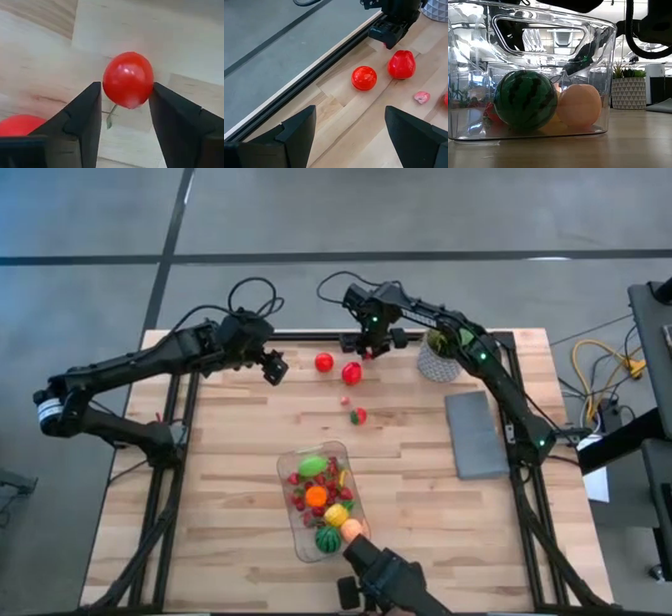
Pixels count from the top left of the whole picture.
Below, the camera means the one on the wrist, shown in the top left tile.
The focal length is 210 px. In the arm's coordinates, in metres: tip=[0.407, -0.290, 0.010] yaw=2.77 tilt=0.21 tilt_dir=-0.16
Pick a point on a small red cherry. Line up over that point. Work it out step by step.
Small red cherry: pixel (127, 80)
Going straight down, the gripper lands at: (130, 90)
Gap right in the picture ≈ -0.001 m
Gap up in the picture ≈ 0.010 m
Picture right, in the arm's axes = (cos(yaw), sin(yaw)) = (cos(2.77), sin(2.77)) = (-0.932, 0.363)
Picture up, in the arm's axes = (-sin(yaw), cos(yaw)) = (-0.363, -0.932)
Move = gap right × picture right + gap up × picture up = -0.001 × (-0.932, 0.363) + 0.010 × (-0.363, -0.932) = (-0.003, -0.010) m
New position = tip + move = (0.407, -0.290) + (-0.003, -0.010) = (0.404, -0.300) m
Distance to move = √((-0.003)² + (-0.010)²) = 0.010 m
Lined up before moving (within 0.02 m)? 0.010 < 0.02, so yes
